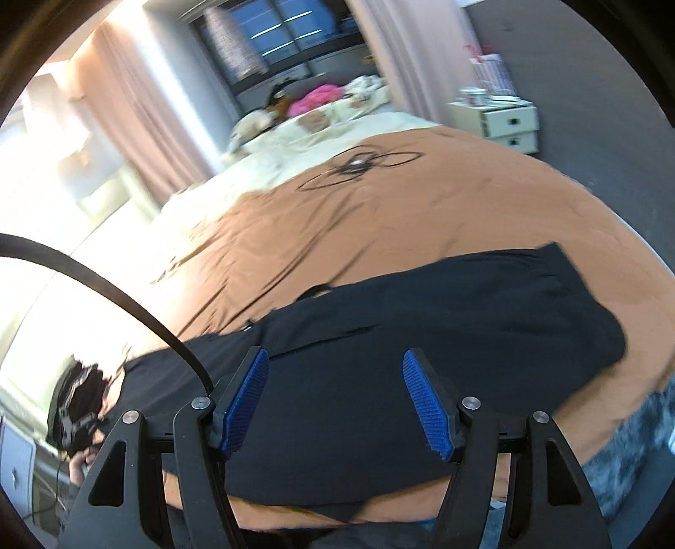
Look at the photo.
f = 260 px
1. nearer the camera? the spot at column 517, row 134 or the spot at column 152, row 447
spot at column 152, row 447
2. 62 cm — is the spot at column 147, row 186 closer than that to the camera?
No.
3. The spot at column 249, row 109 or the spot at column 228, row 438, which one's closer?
spot at column 228, row 438
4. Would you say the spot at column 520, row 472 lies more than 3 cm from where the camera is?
Yes.
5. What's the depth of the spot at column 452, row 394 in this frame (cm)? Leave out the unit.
8.2
